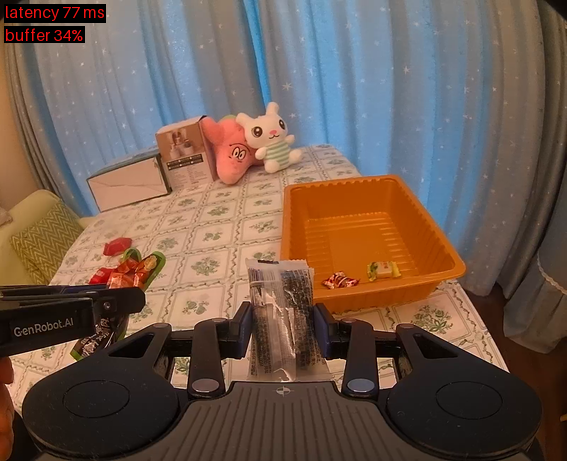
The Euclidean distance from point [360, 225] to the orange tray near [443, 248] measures 18.8 cm.
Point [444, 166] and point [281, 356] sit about 104.2 cm from each other.
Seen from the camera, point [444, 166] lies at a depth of 86.7 cm.
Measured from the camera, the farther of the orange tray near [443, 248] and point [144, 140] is point [144, 140].
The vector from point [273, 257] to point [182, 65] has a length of 84.4 cm.
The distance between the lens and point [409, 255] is 37.7 cm.
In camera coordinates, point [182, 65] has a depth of 76.9 cm.
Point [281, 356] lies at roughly 12.5 cm from the camera.
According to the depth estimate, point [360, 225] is 46.1 cm from the camera.
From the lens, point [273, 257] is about 42.6 cm away.
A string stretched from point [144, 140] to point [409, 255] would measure 109.6 cm.
